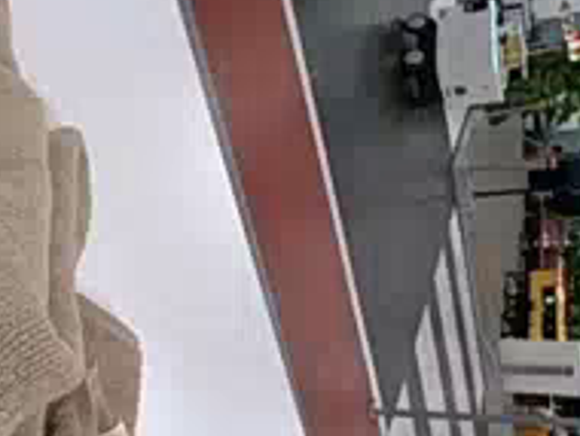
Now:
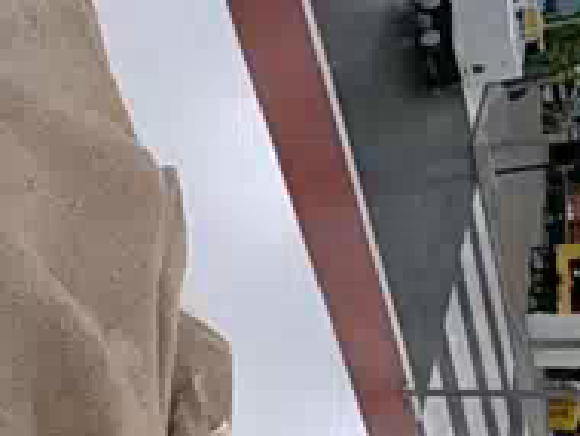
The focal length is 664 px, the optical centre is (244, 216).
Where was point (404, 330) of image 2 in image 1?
[373, 348]
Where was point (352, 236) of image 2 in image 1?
[325, 249]
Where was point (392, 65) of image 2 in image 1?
[373, 80]
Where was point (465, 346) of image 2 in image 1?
[435, 367]
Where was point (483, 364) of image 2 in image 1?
[453, 386]
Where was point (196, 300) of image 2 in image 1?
[106, 285]
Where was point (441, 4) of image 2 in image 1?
[426, 24]
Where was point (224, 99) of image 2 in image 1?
[157, 68]
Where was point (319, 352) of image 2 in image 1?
[256, 355]
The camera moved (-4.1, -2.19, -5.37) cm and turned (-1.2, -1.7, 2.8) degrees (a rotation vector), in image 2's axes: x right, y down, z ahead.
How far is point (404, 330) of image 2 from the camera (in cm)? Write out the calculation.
Same point in image 1: (373, 348)
Lens distortion: small
With the camera's turn undone = (373, 348) rotated by (1.2, 1.7, -2.8) degrees = (399, 327)
Disparity in x = 399 − 404 = -5 px, too small to triangulate
Depth by eye ≈ 374.0 cm
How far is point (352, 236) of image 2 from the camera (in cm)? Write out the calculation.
Same point in image 1: (325, 249)
Lens distortion: small
With the camera's turn undone = (325, 249) rotated by (1.2, 1.7, -2.8) degrees = (346, 231)
Disparity in x = 346 − 352 = -6 px, too small to triangulate
Depth by eye ≈ 318.5 cm
